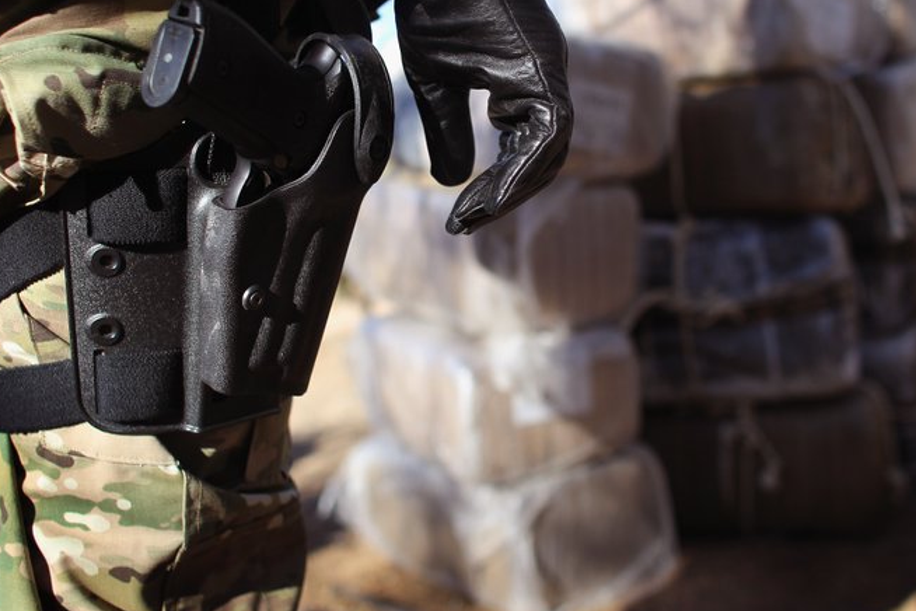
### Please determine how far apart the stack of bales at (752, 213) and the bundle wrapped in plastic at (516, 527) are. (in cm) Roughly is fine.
63 centimetres

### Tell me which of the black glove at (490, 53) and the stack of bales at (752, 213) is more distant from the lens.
the stack of bales

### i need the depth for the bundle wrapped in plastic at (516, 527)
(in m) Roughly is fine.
1.71 metres

